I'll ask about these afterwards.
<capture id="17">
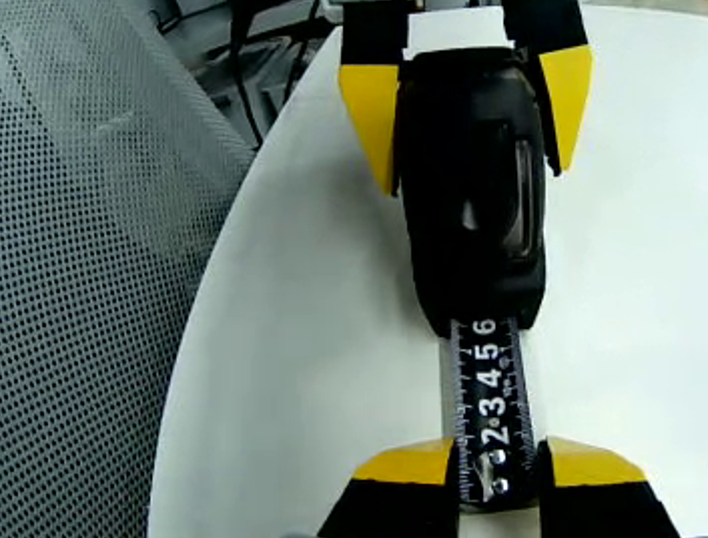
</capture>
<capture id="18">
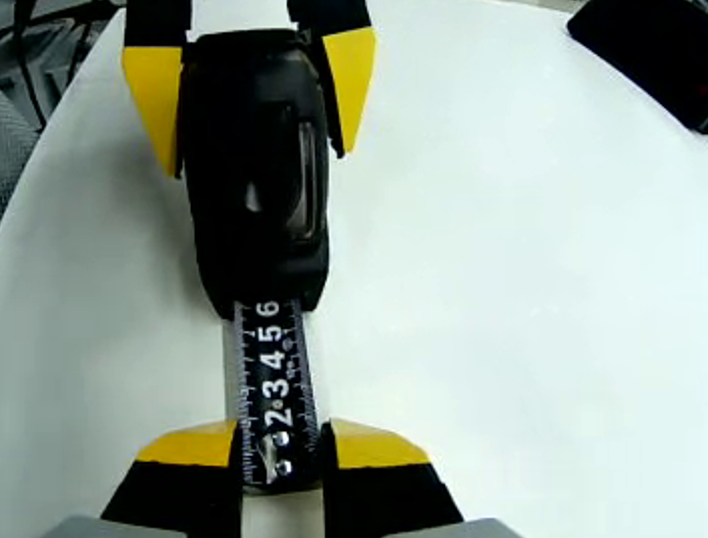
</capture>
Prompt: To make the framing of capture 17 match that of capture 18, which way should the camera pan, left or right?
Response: Right.

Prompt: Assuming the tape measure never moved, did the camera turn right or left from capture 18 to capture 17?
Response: Left.

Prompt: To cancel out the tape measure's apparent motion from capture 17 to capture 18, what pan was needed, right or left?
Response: Left.

